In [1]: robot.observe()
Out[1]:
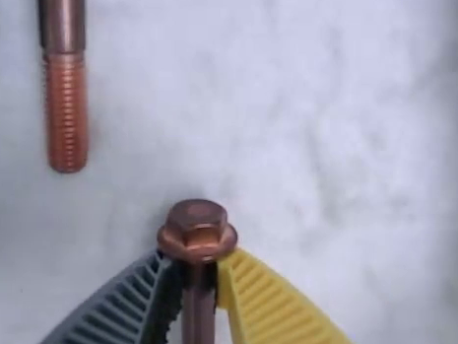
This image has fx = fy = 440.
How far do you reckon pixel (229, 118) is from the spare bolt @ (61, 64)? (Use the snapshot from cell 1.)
approx 46 mm
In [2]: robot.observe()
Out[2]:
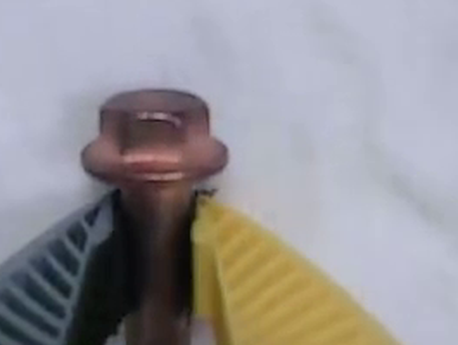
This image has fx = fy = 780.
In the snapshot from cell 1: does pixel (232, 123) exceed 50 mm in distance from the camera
yes
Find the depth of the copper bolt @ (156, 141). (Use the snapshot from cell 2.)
Its depth is about 115 mm.
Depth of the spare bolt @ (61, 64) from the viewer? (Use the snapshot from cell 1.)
It's about 113 mm away.
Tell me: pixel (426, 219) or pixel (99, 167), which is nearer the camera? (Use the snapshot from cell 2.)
That would be pixel (99, 167).
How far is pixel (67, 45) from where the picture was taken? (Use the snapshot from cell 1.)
Roughly 112 mm from the viewpoint.
